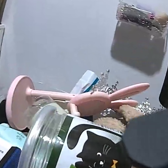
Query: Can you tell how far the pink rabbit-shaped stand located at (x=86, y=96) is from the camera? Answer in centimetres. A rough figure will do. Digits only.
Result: 22
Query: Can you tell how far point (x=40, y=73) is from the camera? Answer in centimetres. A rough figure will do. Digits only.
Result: 51
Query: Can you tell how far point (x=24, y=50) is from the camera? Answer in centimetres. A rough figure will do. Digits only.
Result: 50
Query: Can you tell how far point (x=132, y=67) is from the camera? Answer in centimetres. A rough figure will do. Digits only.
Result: 42
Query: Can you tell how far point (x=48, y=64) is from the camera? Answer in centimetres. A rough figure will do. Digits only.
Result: 49
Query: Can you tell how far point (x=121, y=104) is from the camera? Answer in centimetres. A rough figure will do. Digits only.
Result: 25
